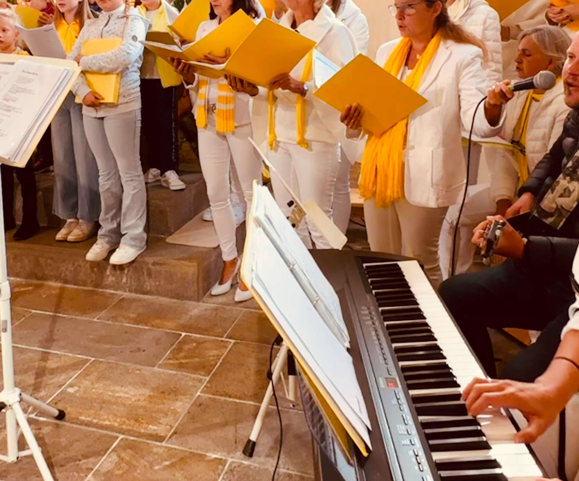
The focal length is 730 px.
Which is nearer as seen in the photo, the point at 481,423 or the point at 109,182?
the point at 481,423

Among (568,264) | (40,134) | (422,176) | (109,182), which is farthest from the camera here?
(109,182)

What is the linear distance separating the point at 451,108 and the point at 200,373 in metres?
1.53

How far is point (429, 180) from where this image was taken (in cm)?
296

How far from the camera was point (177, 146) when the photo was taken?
586 centimetres

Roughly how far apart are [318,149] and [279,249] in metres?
2.13

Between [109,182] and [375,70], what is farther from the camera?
[109,182]

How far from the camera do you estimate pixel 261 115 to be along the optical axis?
3.71 m

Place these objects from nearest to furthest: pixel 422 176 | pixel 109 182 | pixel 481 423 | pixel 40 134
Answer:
pixel 481 423, pixel 40 134, pixel 422 176, pixel 109 182

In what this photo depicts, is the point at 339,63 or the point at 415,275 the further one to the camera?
the point at 339,63

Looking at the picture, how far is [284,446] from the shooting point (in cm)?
264

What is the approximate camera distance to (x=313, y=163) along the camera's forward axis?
135 inches

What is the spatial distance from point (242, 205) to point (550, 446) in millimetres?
2957

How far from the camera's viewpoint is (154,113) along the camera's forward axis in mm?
5356

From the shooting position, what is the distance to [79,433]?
2.73 metres

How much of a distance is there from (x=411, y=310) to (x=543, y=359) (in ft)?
1.65

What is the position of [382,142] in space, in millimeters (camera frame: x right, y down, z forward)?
(379, -405, 3059)

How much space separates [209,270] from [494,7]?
2.09m

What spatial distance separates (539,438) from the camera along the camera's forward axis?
166 centimetres

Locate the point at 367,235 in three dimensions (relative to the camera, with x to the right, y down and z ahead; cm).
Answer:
(41, -3, 398)

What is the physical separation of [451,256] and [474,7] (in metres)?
1.18

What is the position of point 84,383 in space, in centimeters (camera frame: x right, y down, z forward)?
(-89, 61, 313)

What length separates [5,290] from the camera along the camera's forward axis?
7.41 feet
